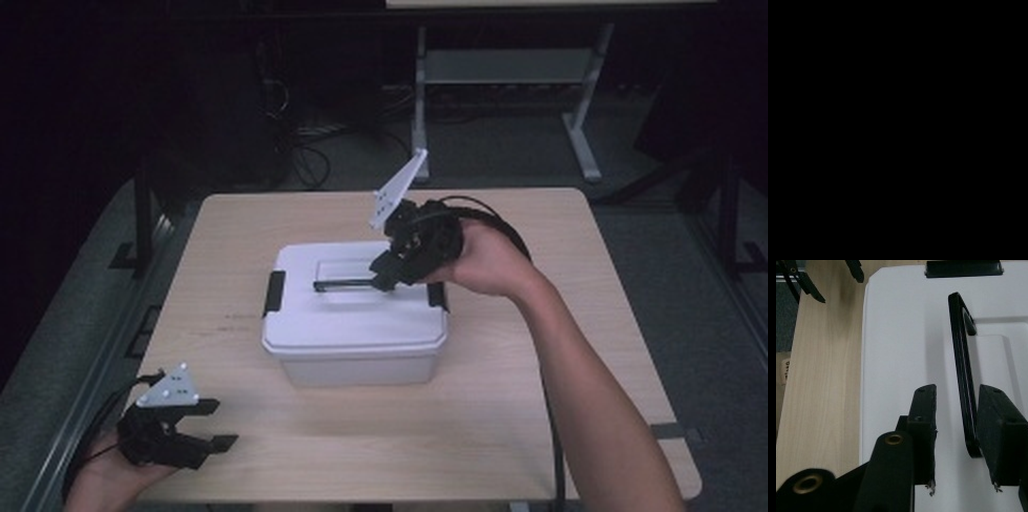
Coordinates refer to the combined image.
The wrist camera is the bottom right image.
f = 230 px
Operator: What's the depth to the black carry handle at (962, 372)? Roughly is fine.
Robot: 14 centimeters.
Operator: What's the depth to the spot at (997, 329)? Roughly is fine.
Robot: 19 centimeters.
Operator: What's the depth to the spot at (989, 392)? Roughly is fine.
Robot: 9 centimeters.
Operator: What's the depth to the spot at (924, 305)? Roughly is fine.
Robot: 19 centimeters.
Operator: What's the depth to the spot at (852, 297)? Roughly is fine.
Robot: 38 centimeters.
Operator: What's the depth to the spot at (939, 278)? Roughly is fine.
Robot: 21 centimeters.
